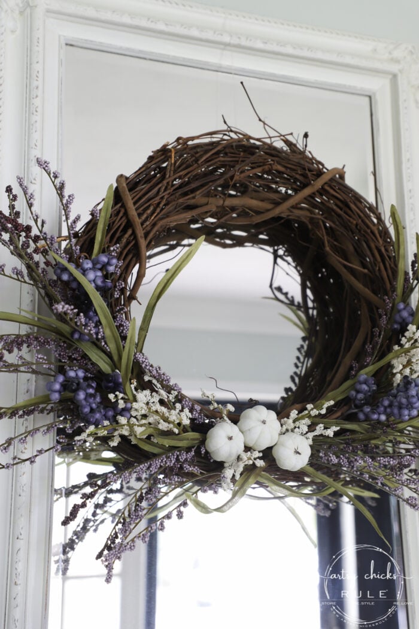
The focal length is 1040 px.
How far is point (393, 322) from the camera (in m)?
1.328
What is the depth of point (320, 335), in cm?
141.5
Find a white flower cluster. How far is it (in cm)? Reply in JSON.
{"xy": [143, 415], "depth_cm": 120.7}
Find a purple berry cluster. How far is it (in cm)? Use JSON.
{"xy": [79, 293], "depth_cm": 121.1}
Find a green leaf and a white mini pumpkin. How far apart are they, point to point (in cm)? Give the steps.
Green leaf: pixel (164, 289), depth ≈ 122.4 cm
White mini pumpkin: pixel (258, 427), depth ≈ 120.5 cm
Difference in the image plane ≈ 19.5 cm
Depth difference = 122.4 - 120.5 = 1.9 cm
Total distance = √(difference in the image plane² + depth difference²) = √(19.5² + 1.9²) = 19.6 cm
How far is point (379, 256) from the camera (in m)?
1.373
